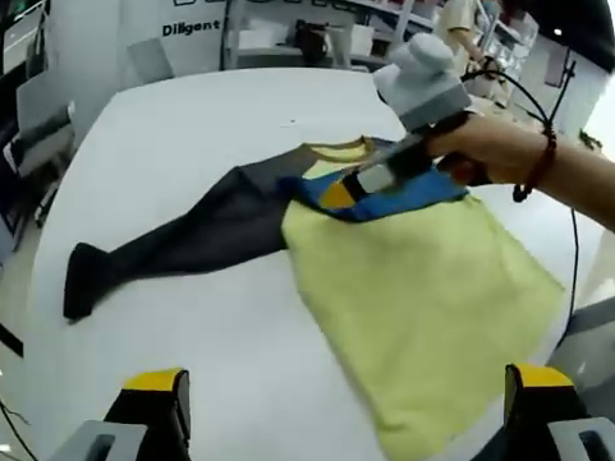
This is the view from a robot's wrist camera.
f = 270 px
<question>When you look at this photo, can you tell me which of the two, the spot at pixel x=418, y=79 or the garment at pixel x=426, y=289, is positioned farther away from the camera that took it?
A. the spot at pixel x=418, y=79 B. the garment at pixel x=426, y=289</question>
<answer>B</answer>
<question>Find the distance between the dark grey sleeve at pixel x=174, y=244 and the camera.
A. 16.1 cm B. 25.7 cm</question>
<answer>B</answer>
<question>Quick one: depth of the white table at pixel x=189, y=110?
A. 32.6 cm B. 55.4 cm</question>
<answer>B</answer>
<question>Tell me if the spot at pixel x=251, y=399 is nearer to the camera than 30 cm.
A. No B. Yes</question>
<answer>B</answer>
<question>Where along the depth axis is the spot at pixel x=501, y=146, counting from the camera?
A. 30.8 cm B. 9.3 cm C. 56.2 cm D. 16.9 cm</question>
<answer>D</answer>
<question>Compute the norm of the vector from the garment at pixel x=426, y=289 to the dark grey sleeve at pixel x=174, y=244.
A. 26.5 cm B. 17.4 cm C. 7.5 cm D. 11.4 cm</question>
<answer>A</answer>
<question>How far is the spot at pixel x=535, y=240 from where the picture was taken?
A. 35.1 cm B. 5.2 cm C. 18.5 cm D. 9.8 cm</question>
<answer>A</answer>
